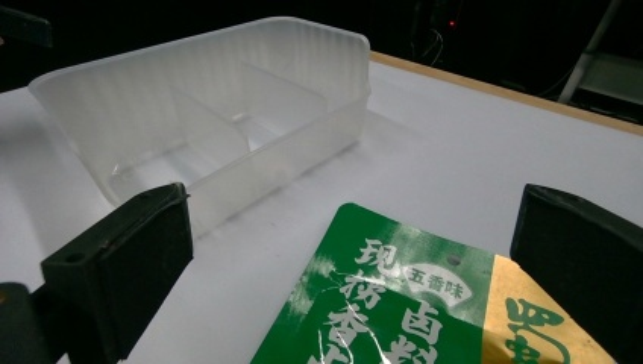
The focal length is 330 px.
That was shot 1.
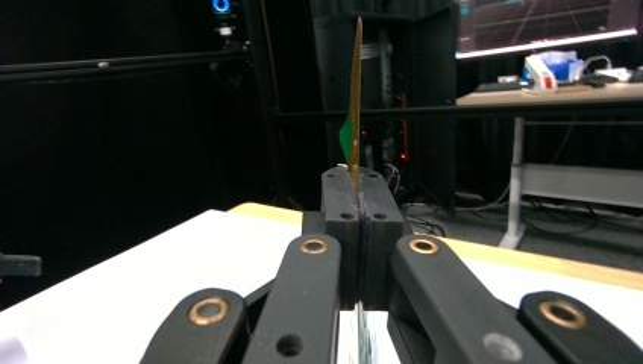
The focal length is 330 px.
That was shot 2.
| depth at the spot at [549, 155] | 1531 millimetres |
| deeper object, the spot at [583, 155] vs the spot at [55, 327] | the spot at [583, 155] |
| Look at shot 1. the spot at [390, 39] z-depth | 1576 millimetres |
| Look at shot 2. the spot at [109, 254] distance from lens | 1215 millimetres |
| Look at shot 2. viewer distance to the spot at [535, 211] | 1843 millimetres |
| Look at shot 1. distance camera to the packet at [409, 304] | 184 millimetres |
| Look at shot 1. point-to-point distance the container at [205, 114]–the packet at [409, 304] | 203 millimetres |
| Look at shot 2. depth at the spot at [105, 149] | 1168 millimetres |
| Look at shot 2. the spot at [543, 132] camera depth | 1510 millimetres |
